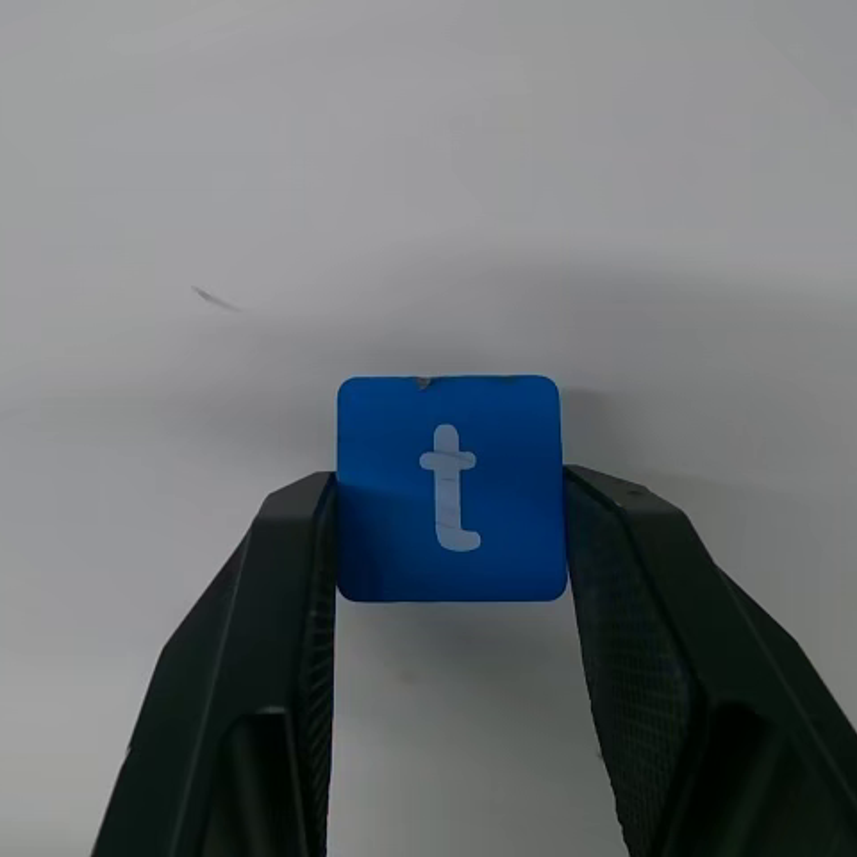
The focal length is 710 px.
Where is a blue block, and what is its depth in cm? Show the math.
Location: (449, 463)
Edges: (338, 489), (561, 489)
Size in pixels = 561 - 338 = 223 px
Real size ≈ 3.0 cm
Distance = focal length × real size / size in pixels = 710 × 3.0 / 223 = 9.6 cm
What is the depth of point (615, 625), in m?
0.074
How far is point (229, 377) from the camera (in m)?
0.129
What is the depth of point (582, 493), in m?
0.087
